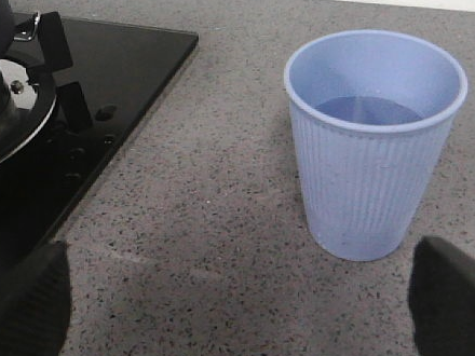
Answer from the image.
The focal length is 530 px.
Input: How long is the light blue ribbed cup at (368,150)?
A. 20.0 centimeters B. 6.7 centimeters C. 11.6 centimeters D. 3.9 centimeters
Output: C. 11.6 centimeters
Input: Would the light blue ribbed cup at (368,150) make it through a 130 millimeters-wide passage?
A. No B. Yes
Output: B. Yes
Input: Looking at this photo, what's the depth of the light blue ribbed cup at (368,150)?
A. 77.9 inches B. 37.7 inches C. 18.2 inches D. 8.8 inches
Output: D. 8.8 inches
